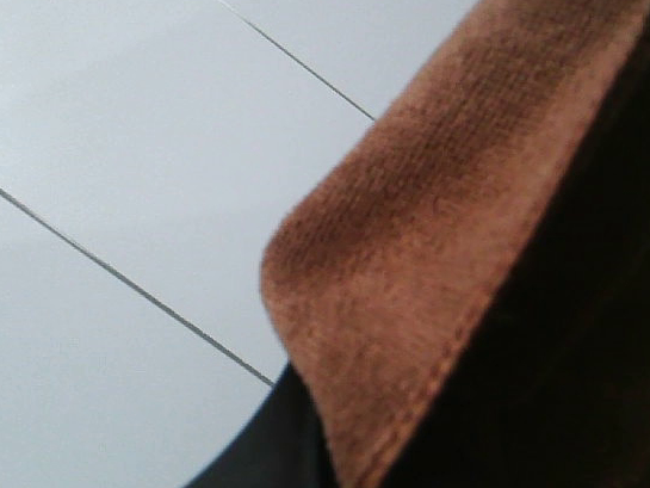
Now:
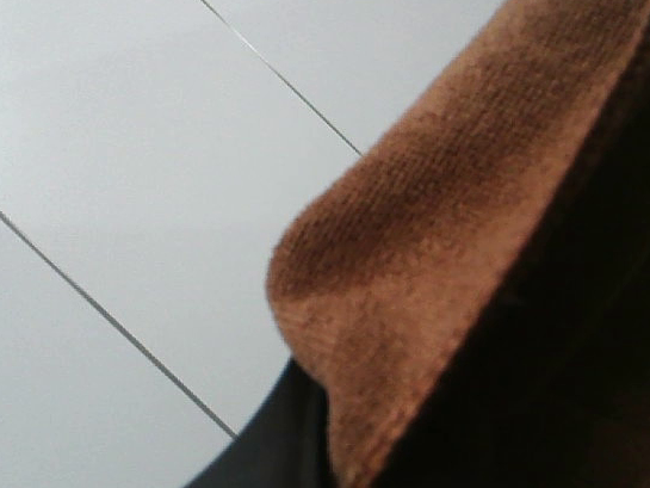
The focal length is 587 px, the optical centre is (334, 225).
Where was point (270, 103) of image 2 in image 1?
[297, 87]
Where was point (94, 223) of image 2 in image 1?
[154, 222]
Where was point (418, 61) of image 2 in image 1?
[431, 27]
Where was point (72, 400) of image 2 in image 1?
[161, 382]
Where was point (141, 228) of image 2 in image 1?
[196, 221]
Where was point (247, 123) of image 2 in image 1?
[278, 109]
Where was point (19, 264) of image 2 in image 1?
[92, 268]
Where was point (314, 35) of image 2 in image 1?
[329, 15]
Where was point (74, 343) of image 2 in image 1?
[154, 332]
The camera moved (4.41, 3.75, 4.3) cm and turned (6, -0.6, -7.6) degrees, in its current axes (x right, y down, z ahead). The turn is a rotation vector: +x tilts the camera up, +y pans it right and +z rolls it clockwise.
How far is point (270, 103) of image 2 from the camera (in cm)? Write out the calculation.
Match in image 1: (297, 87)
Lens distortion: small
Without the rotation = (297, 87) rotated by (-6, 0.6, 7.6) degrees = (318, 147)
Disparity in x = 318 − 270 = 48 px
Pixels from centre = 318 − 334 = -16 px
Depth = (focal length × move right − pixels from centre × move ahead) / disparity = (587 × 4.41 − (-16) × 4.3) / 48 = (2588.67 − (-68.8)) / 48 = 2657.47 / 48 = 55.4 cm
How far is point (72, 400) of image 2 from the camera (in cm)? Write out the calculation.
Match in image 1: (161, 382)
Lens distortion: small
Without the rotation = (161, 382) rotated by (-6, 0.6, 7.6) degrees = (138, 424)
Disparity in x = 138 − 72 = 66 px
Pixels from centre = 138 − 334 = -196 px
Depth = (focal length × move right − pixels from centre × move ahead) / disparity = (587 × 4.41 − (-196) × 4.3) / 66 = (2588.67 − (-842.8)) / 66 = 3431.47 / 66 = 52.0 cm
